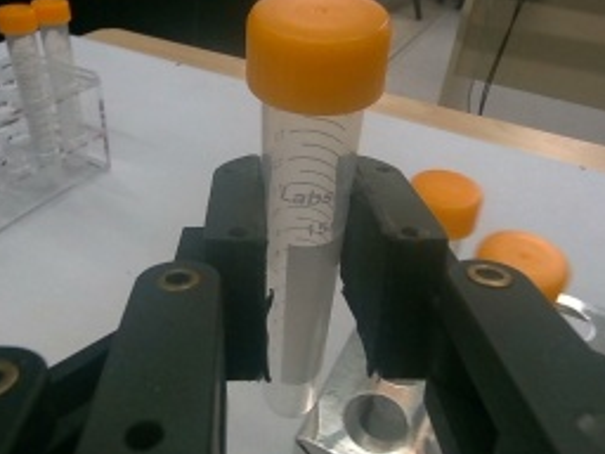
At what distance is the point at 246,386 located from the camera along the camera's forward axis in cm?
23.8

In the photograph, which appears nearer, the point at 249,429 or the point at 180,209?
the point at 249,429

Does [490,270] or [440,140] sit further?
[440,140]

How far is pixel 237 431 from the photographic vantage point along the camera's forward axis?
0.721ft

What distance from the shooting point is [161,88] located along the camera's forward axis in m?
0.49

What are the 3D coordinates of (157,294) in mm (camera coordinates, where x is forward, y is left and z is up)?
(67, 19, -9)

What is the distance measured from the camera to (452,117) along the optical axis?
54.1cm

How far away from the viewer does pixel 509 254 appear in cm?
12.4

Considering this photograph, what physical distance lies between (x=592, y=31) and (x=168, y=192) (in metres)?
1.39

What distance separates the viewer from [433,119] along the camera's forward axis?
53.0cm

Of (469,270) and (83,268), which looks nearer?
(469,270)

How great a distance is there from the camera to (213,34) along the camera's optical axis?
153.1 cm

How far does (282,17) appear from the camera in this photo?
6.3cm

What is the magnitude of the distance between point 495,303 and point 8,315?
25.7cm

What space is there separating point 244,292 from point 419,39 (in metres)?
3.21

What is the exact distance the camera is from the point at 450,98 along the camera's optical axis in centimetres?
162.2

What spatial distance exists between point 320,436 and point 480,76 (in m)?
1.57

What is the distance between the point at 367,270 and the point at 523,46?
1.55 m

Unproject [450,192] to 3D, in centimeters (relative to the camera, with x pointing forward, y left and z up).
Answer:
(14.6, -4.1, 1.0)

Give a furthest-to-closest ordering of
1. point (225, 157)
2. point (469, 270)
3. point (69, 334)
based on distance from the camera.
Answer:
point (225, 157)
point (69, 334)
point (469, 270)

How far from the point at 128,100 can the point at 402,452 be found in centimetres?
41.2

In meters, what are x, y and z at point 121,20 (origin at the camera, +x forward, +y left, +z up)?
(1.353, 0.496, 0.568)

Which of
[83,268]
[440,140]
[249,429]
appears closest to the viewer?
[249,429]
